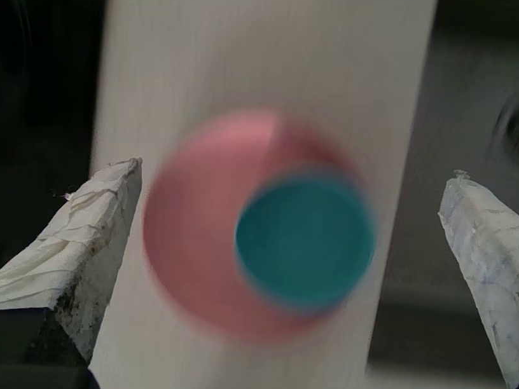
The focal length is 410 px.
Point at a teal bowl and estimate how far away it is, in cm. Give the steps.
Pixel: (306, 229)
Edges: (244, 273), (369, 210)
Size in pixels = sqrt((369 - 244)^2 + (273 - 210)^2) = 140 px
Actual size: about 12.1 cm
Depth = focal length * actual size / size in pixels = 410 * 12.1 / 140 = 35.4 cm
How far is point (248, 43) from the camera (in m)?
0.351
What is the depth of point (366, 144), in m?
0.362
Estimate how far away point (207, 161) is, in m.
0.361
